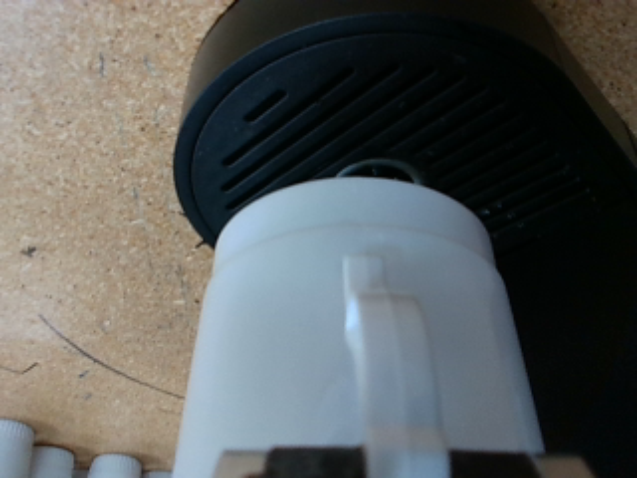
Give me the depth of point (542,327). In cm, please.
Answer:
18.0
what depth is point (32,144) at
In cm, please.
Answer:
20.4
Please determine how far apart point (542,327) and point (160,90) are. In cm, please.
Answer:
13.4
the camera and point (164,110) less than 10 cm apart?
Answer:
nope
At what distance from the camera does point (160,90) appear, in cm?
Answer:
18.6
